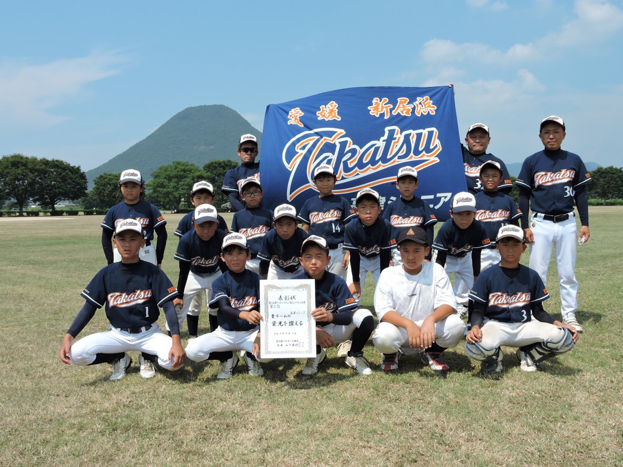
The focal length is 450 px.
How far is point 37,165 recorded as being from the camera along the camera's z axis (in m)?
72.1

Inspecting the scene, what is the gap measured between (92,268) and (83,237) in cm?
1353

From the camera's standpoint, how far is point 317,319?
421 centimetres

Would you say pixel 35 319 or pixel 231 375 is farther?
pixel 35 319

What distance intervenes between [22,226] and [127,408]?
125ft

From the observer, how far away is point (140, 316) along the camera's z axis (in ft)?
14.9

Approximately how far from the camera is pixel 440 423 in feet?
10.8

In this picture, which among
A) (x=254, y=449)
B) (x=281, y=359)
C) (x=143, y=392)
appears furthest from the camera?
(x=281, y=359)

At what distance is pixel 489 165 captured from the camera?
5836 mm

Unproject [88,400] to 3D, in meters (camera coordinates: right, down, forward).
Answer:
(-1.91, 1.43, 3.87)

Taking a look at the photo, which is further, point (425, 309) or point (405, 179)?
point (405, 179)

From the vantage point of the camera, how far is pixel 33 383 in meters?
4.28

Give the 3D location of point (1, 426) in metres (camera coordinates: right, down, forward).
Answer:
(-2.34, 1.45, 3.40)

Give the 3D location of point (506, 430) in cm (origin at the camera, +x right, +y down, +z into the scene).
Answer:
(137, 138, 317)

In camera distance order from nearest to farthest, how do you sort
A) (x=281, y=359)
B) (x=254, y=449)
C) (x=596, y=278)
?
(x=254, y=449)
(x=281, y=359)
(x=596, y=278)

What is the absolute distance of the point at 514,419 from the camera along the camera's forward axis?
3336 mm

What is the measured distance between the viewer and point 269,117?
23.1ft

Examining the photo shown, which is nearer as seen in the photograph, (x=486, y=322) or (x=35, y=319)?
(x=486, y=322)

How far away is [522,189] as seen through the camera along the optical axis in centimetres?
602

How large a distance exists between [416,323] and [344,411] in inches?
53.5

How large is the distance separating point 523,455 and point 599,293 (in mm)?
6062

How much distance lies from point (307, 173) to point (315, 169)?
0.19 m

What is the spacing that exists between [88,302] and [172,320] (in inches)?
33.6
